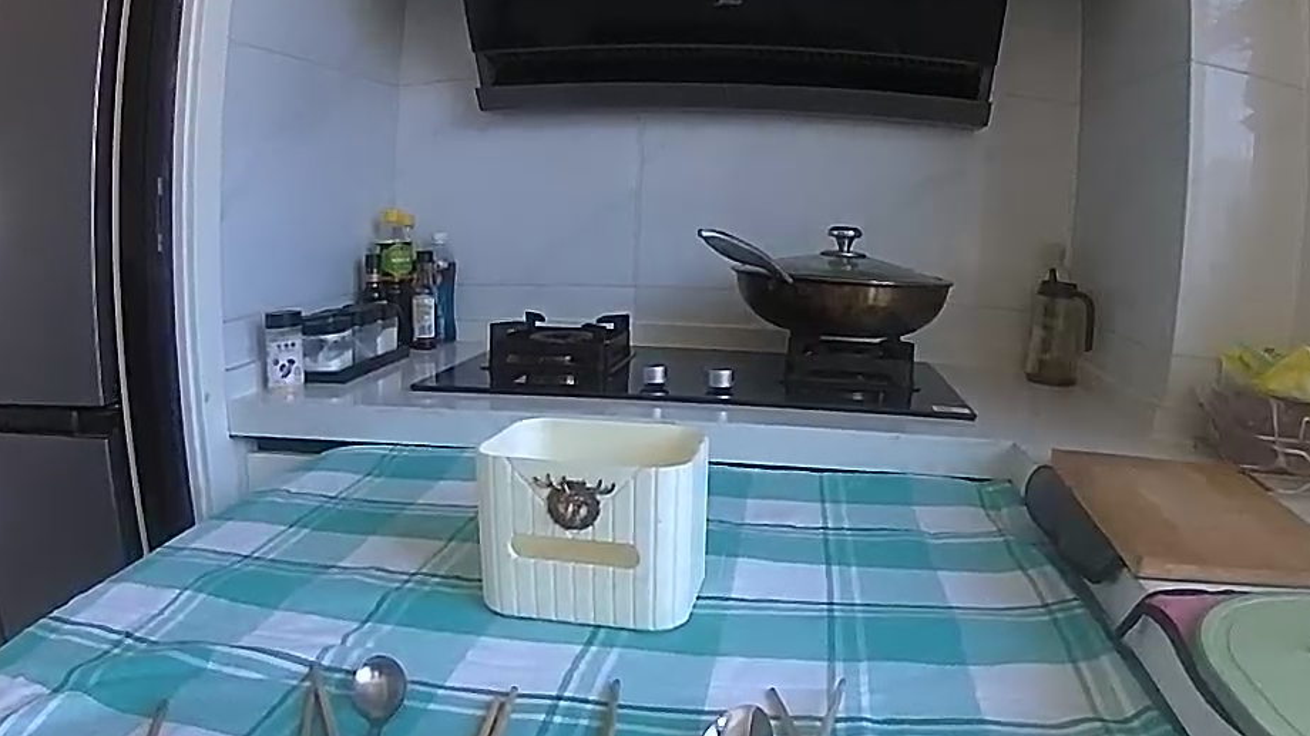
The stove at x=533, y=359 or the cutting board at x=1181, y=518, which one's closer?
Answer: cutting board
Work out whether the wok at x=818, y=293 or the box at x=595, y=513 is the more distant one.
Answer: wok
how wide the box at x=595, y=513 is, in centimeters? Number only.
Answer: 16.5
